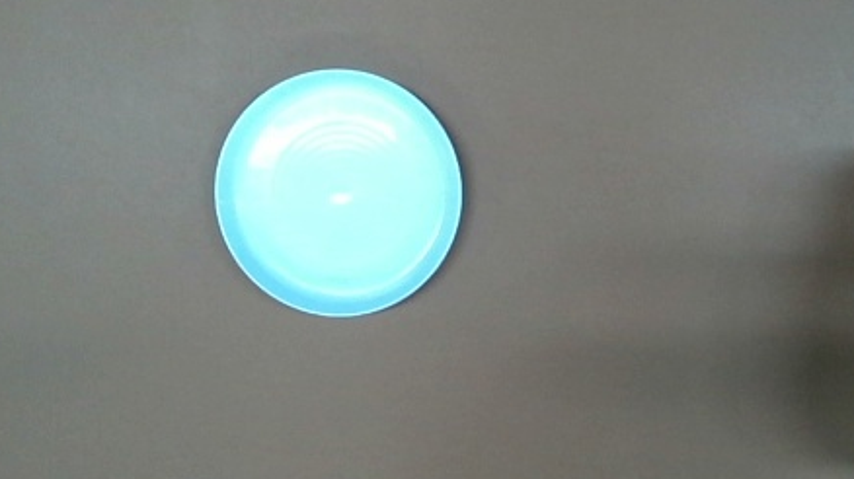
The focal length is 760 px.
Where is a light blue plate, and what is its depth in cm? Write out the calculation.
Position in the image: (336, 187)
Edge pixels: (251, 105), (426, 280)
Apparent span = √((426 - 251)² + (280 - 105)²) = 247 px
Real span ≈ 18.5 cm
Depth = focal length · real span / apparent span = 760 · 18.5 / 247 = 56.9 cm
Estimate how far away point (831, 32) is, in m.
0.575
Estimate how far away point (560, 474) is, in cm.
60.6
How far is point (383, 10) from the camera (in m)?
0.573
